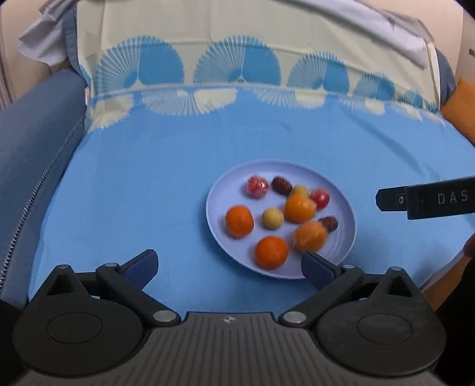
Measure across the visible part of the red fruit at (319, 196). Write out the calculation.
Physical span ≈ 2.8 cm
Endpoints: (315, 189), (325, 206)
Apparent span = sqrt((325 - 315)^2 + (206 - 189)^2) = 20 px
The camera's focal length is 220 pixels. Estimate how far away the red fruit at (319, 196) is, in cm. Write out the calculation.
Distance = focal length * physical span / apparent span = 220 * 2.8 / 20 = 30.8 cm
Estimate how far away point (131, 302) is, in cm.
6.5
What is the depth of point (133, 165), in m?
0.37
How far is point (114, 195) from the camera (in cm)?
31.4
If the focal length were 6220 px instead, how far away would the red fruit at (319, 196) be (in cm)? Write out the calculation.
Distance = focal length * physical span / apparent span = 6220 * 2.8 / 20 = 870.8 cm
